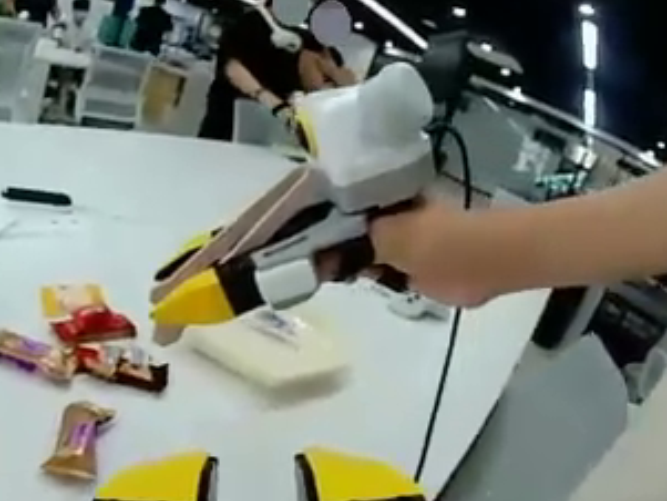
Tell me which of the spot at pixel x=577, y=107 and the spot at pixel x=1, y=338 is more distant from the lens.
Of the spot at pixel x=577, y=107 and the spot at pixel x=1, y=338, the more distant from the viewpoint is the spot at pixel x=577, y=107.
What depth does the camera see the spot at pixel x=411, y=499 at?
The z-distance from the camera to the spot at pixel x=411, y=499 is 8.4 centimeters.
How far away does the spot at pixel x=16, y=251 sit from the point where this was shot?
From the lens, the spot at pixel x=16, y=251 is about 48.3 centimeters away.
